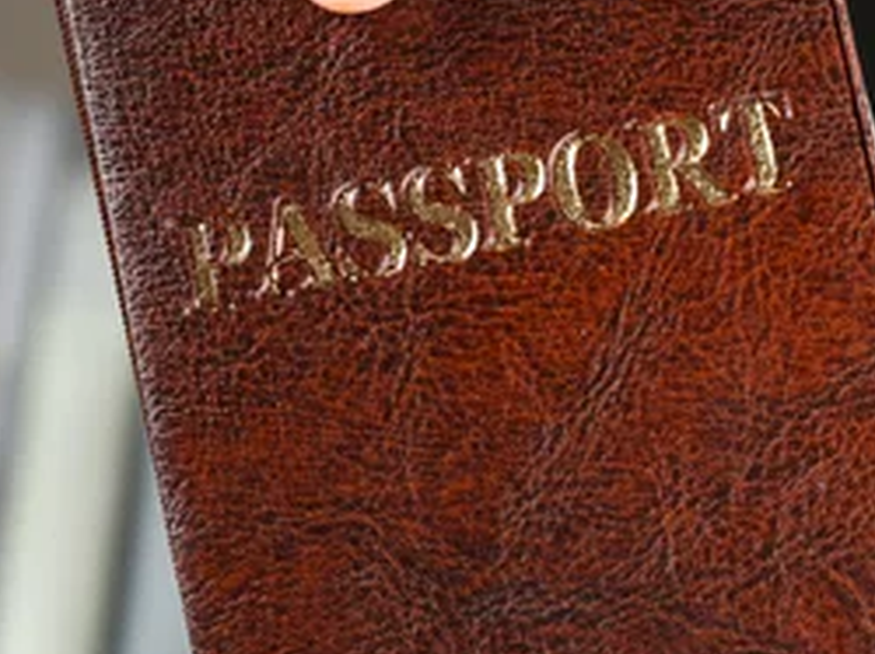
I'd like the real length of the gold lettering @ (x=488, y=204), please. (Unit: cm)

7.5

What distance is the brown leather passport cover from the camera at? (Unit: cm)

32.8

